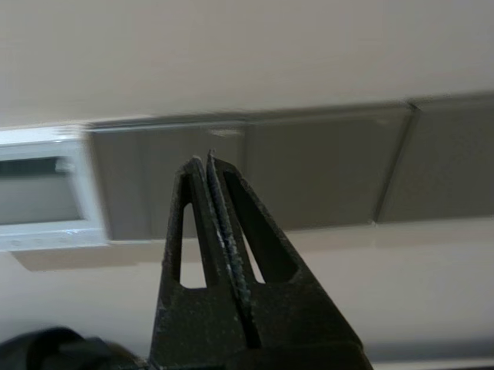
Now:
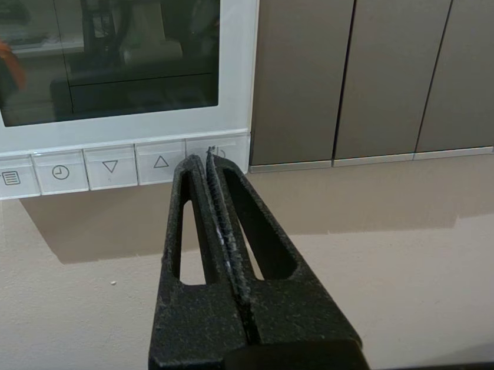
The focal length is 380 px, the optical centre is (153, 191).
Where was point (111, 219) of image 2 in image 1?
[53, 252]
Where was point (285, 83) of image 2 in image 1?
[117, 210]
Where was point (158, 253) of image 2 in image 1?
[82, 268]
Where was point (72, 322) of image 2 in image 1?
[43, 297]
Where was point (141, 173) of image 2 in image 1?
[54, 243]
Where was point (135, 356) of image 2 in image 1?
[82, 315]
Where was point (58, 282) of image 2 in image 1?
[31, 278]
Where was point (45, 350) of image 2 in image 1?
[31, 309]
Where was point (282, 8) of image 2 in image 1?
[106, 183]
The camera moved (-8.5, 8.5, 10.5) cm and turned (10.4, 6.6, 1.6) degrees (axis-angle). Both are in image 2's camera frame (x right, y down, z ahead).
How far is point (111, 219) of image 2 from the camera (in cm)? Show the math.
In image 1: (53, 252)
Lens distortion: small
Corrected for the turn = (53, 252) rotated by (-10.4, -6.6, -1.6) degrees = (1, 333)
Shift in y = 333 - 219 = 114 px
Pixels from centre = 333 - 191 = 142 px
Depth = (focal length × move down - pixels from centre × move ahead) / shift = (380 × 8.5 - 142 × 10.5) / 114 = (3230 - 1491) / 114 = 1739 / 114 = 15.3 cm
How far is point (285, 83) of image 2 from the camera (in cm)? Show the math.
In image 1: (117, 210)
Lens distortion: small
Corrected for the turn = (117, 210) rotated by (-10.4, -6.6, -1.6) degrees = (72, 283)
Shift in x = 72 - 285 = -213 px
Pixels from centre = 72 - 153 = -81 px
Depth = (focal length × move right - pixels from centre × move ahead) / shift = (380 × (-8.5) - (-81) × 10.5) / (-213) = (-3230 - (-850.5)) / (-213) = -2379.5 / (-213) = 11.2 cm
